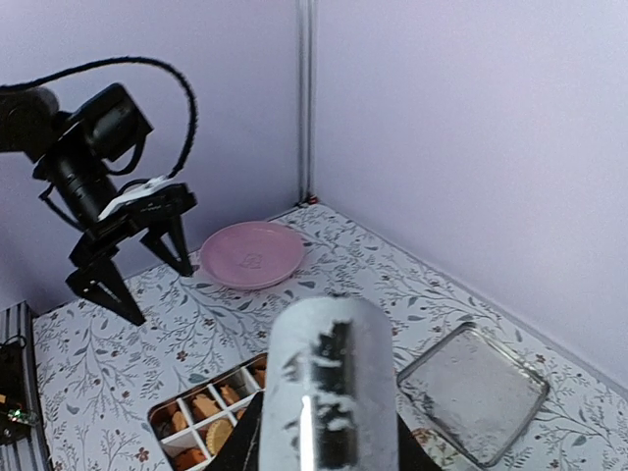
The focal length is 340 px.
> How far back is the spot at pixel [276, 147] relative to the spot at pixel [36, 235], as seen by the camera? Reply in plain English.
Around 28.4 cm, I think.
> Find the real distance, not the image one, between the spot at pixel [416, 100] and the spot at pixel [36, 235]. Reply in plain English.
Somewhere around 74.8 cm.
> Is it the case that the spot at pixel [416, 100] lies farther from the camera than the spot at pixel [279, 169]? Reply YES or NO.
NO
